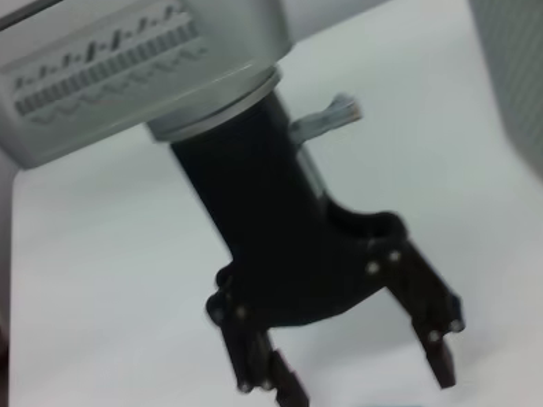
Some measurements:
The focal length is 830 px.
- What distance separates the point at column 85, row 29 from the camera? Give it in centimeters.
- 25.8 centimeters
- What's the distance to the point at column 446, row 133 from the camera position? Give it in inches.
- 22.4 inches
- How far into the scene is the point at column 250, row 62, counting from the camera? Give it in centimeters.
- 26.7 centimeters
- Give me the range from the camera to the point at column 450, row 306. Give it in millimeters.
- 358 millimeters
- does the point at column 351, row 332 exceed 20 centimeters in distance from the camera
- Yep
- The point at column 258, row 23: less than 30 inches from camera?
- Yep
